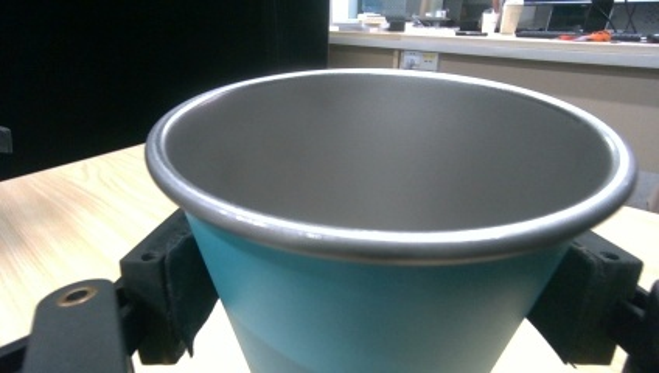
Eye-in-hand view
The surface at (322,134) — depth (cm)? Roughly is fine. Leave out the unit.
12
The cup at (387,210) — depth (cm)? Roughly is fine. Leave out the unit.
13
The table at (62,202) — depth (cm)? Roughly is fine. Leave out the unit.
39
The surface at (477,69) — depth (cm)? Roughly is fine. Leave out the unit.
151
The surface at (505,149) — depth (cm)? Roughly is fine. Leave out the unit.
9
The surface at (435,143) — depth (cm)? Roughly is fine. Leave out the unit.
11
